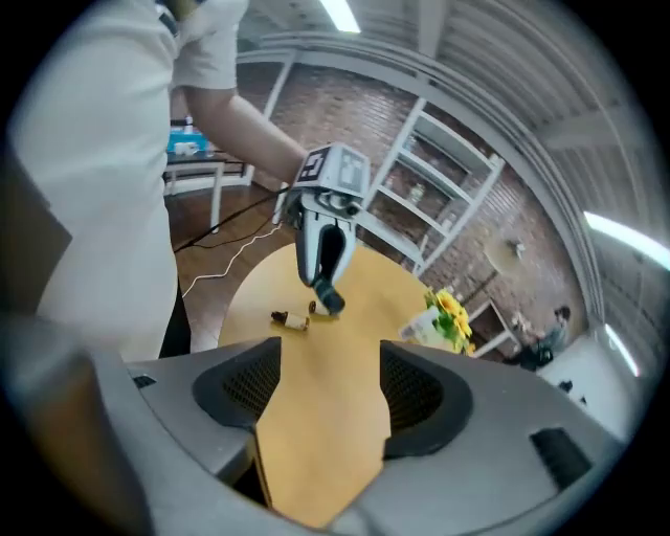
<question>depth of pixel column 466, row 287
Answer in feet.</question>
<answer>6.9</answer>
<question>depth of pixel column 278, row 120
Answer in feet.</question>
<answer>6.7</answer>
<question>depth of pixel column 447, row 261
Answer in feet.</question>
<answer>6.8</answer>
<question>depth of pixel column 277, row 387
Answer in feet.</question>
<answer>0.7</answer>
